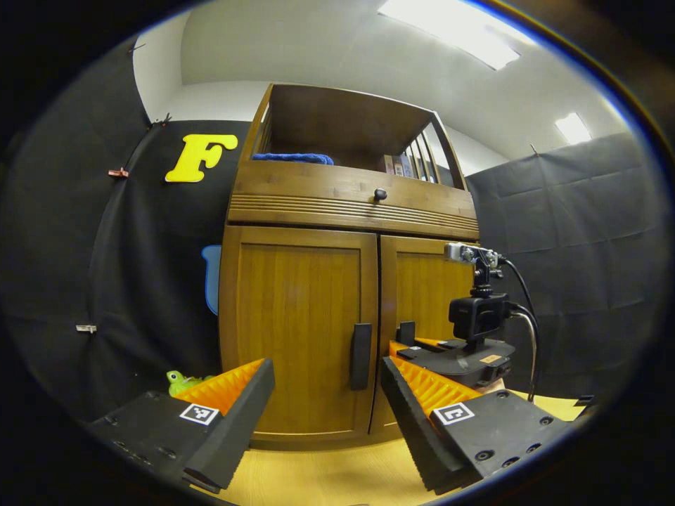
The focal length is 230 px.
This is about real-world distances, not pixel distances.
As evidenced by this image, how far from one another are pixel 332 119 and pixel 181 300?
0.953 meters

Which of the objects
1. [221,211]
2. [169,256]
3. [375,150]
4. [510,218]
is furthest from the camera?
[510,218]

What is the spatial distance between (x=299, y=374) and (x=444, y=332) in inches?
12.12

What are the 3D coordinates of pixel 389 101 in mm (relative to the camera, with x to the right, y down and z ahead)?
(193, -607, 611)

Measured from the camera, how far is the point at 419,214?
1.458 ft

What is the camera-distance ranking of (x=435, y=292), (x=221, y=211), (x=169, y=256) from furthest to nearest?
(x=221, y=211) > (x=169, y=256) > (x=435, y=292)

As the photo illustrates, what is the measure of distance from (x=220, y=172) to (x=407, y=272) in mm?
854

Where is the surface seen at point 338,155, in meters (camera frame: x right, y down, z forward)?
(0.008, -0.470, 0.876)

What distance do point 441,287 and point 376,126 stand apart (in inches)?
28.29

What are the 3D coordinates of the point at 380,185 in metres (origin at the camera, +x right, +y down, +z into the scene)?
(0.089, -0.158, 0.444)

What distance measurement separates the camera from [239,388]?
0.094m

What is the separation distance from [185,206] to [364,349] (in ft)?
2.755

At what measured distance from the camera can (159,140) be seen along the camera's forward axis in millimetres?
708

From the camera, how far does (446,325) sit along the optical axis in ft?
1.377

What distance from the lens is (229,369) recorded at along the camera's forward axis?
0.997 feet

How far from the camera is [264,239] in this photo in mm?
366

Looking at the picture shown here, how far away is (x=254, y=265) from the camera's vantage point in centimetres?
35.8

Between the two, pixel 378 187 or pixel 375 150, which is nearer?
pixel 378 187

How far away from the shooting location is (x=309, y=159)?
0.470 metres

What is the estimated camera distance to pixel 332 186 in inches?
16.46

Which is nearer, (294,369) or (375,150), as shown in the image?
(294,369)

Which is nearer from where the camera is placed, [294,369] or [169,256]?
[294,369]

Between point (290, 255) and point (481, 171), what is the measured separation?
152.0cm
